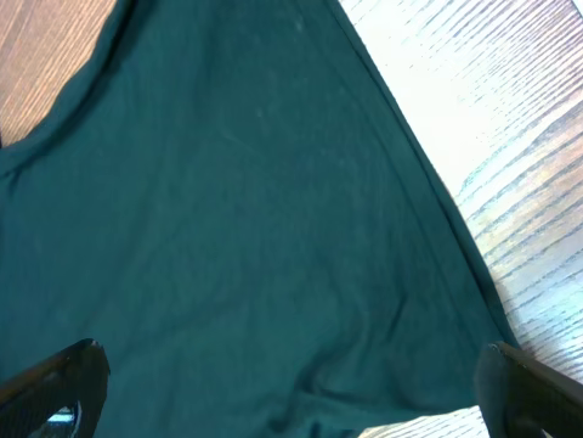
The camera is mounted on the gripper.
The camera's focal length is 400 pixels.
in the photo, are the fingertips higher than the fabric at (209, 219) No.
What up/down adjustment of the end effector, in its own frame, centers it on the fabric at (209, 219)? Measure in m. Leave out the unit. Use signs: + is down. 0.067
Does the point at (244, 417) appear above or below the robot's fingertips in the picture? Below.
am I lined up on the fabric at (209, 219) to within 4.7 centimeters No.
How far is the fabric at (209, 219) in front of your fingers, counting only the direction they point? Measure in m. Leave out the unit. 0.227
